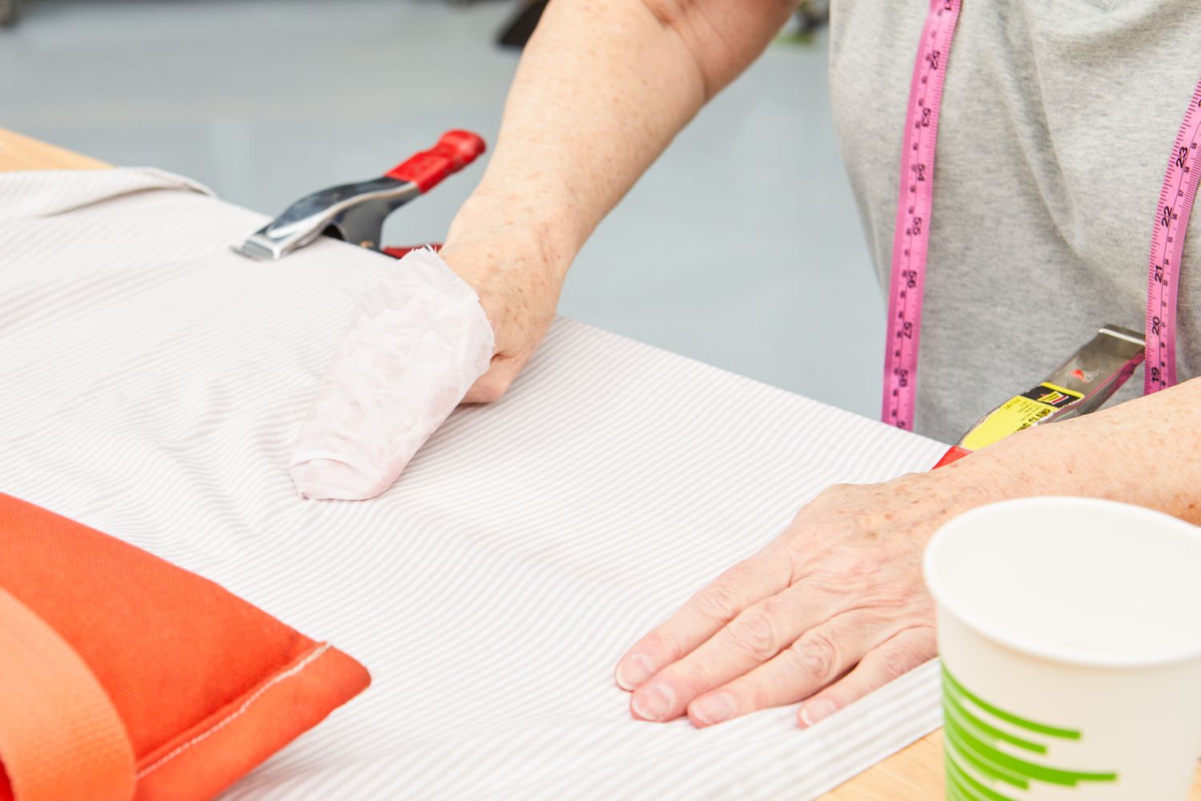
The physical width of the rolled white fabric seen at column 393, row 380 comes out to 0.06 m.
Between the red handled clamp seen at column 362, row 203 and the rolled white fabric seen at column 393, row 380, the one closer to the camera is the rolled white fabric.
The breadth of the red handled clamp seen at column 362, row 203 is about 0.04 m.
